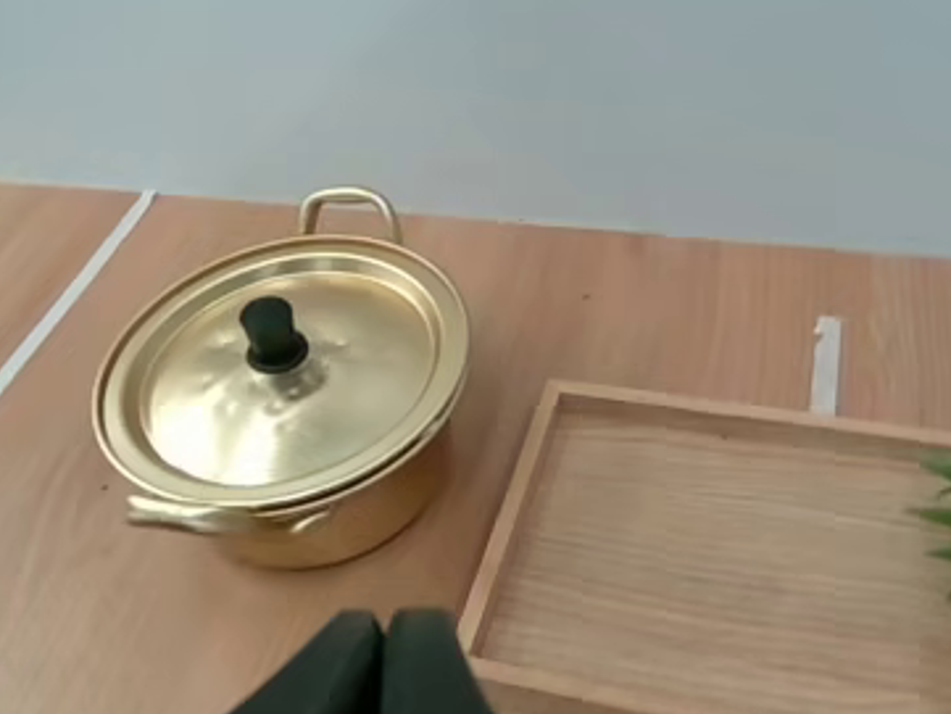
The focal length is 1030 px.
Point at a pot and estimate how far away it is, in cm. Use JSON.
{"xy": [277, 396], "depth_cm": 43.9}
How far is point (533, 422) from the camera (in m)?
0.481
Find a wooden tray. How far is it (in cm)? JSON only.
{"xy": [712, 580], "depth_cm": 42.8}
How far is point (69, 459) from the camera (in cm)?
52.9
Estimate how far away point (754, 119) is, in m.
0.533
